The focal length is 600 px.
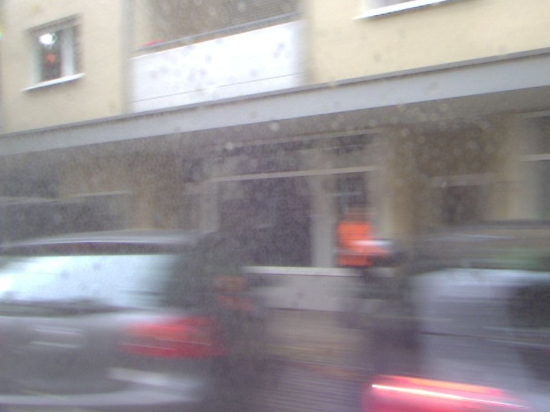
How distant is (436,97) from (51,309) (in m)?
5.83

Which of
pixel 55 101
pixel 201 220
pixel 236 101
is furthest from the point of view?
pixel 55 101

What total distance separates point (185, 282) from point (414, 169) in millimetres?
7151

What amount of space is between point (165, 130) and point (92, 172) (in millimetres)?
3828

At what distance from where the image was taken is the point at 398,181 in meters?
9.57

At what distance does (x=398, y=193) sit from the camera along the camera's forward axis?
9.55 metres

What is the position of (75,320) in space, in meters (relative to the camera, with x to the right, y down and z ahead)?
(-1.07, 0.59, 3.21)

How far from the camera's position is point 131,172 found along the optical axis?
41.0 ft

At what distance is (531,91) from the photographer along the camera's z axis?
24.4 ft

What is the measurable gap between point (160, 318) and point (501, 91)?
570cm

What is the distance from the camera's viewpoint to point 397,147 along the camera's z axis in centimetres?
960

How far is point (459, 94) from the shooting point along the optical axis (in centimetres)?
762

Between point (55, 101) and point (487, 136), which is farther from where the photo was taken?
point (55, 101)

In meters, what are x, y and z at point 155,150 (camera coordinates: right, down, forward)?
(-2.43, -1.07, 12.36)

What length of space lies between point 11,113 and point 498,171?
37.5 feet

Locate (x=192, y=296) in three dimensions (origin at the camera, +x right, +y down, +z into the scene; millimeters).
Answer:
(-472, 500, 3440)

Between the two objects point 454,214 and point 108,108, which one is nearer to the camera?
point 454,214

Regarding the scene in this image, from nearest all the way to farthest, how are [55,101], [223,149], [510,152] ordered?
1. [510,152]
2. [223,149]
3. [55,101]

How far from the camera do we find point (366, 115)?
29.2ft

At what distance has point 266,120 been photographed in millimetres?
9153

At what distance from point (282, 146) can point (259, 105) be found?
2481 millimetres

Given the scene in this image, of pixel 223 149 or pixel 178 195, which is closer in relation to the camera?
pixel 223 149

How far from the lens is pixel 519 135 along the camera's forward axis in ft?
28.3
